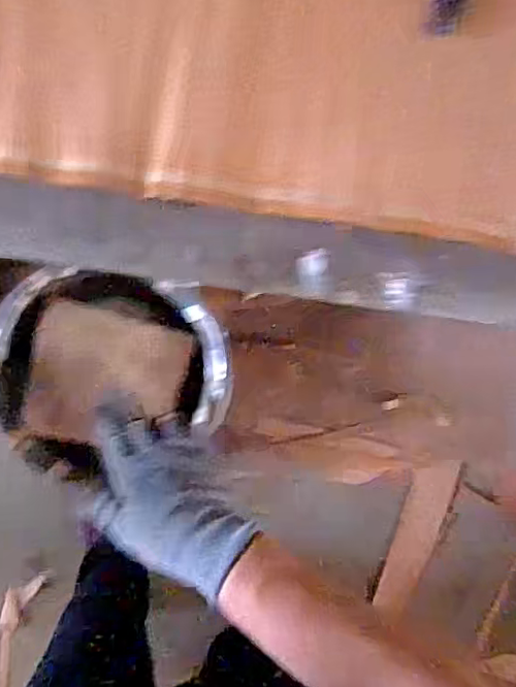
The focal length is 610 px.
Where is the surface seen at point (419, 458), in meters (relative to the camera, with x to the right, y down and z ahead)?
(0.155, 0.110, 0.613)

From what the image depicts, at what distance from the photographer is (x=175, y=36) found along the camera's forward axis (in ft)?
1.324

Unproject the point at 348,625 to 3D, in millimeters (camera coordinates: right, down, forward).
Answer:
(54, 170, 385)

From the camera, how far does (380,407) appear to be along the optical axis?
61.4cm

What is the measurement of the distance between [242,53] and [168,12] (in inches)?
2.24

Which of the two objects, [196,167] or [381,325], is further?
[381,325]

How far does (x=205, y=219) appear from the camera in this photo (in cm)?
40.7

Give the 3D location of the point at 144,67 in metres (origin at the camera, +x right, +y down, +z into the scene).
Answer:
(-0.077, -0.189, 0.404)

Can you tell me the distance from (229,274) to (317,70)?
153 millimetres

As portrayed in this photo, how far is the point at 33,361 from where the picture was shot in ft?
1.688

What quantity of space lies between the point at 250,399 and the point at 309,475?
0.302 ft

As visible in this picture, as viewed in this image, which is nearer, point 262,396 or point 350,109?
point 350,109

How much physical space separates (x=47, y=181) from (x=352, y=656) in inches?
14.00

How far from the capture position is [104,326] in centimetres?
53.7

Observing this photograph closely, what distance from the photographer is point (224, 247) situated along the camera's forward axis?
415 mm

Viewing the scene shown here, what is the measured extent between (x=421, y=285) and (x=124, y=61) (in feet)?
0.845

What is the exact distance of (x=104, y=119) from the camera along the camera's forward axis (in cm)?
40.3

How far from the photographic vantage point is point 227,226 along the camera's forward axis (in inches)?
16.17

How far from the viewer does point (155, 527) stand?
1.414 feet

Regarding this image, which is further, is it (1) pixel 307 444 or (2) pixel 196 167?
(1) pixel 307 444

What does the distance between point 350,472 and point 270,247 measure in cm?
28.1
